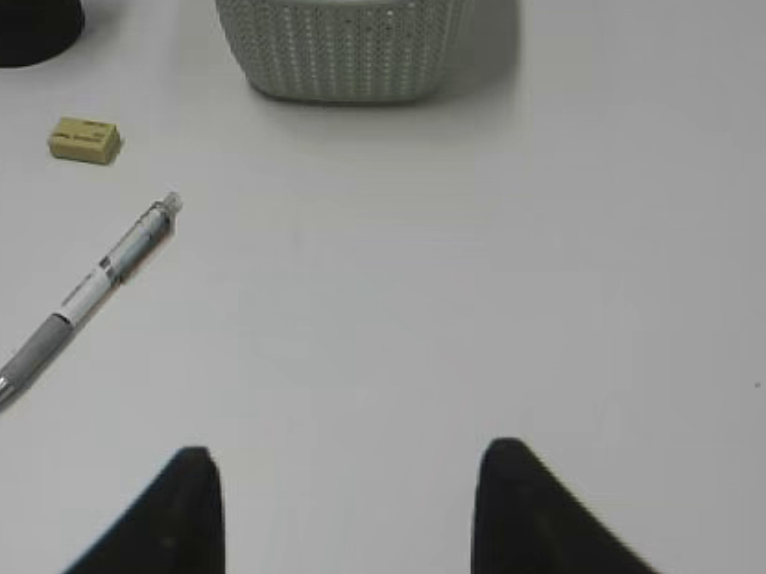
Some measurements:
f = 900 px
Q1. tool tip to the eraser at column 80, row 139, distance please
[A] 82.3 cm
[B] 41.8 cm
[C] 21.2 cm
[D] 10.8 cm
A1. B

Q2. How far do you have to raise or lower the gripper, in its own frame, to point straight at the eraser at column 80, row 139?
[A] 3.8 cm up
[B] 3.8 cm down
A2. B

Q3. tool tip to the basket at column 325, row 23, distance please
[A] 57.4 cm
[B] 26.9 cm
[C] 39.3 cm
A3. C

